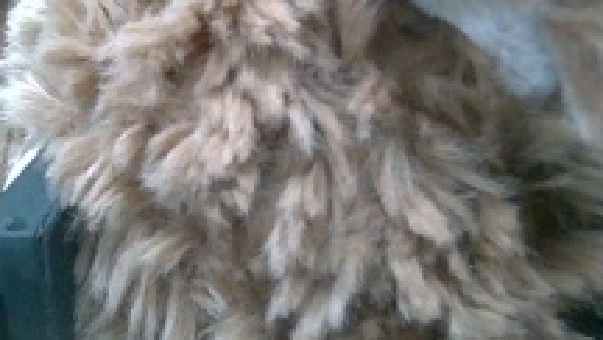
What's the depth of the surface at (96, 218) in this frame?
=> 6.9 centimeters
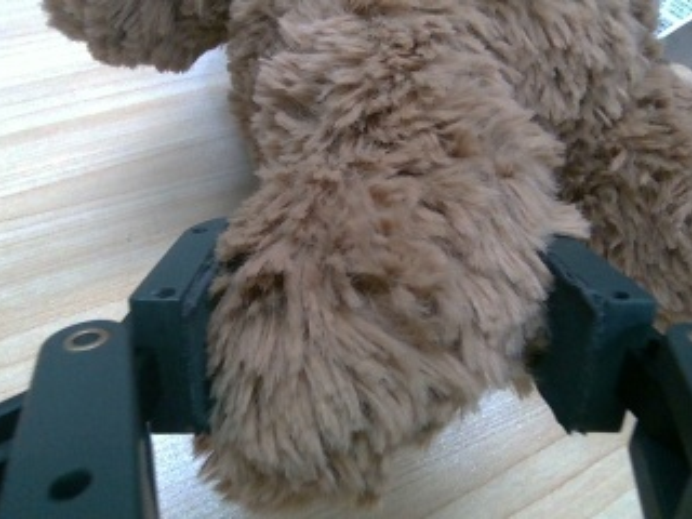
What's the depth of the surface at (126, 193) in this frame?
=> 19.5 centimeters
